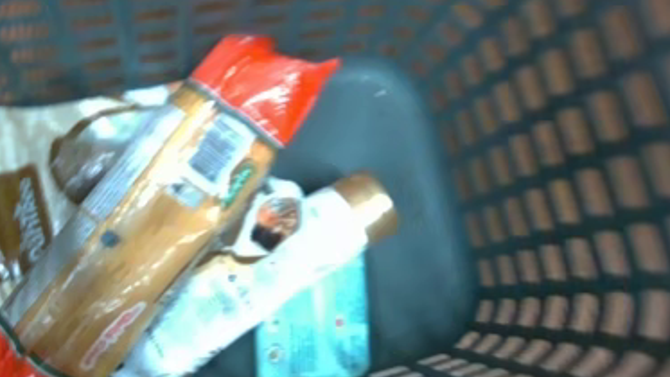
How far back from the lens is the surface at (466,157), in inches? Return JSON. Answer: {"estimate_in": 17.6}
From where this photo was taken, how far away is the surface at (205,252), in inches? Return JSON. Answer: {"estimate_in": 14.4}
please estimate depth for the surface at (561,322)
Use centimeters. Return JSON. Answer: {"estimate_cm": 35.4}
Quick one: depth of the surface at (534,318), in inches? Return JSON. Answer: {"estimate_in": 14.8}
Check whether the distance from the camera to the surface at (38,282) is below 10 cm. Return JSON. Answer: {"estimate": false}
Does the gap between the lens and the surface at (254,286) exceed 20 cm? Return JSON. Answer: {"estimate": true}
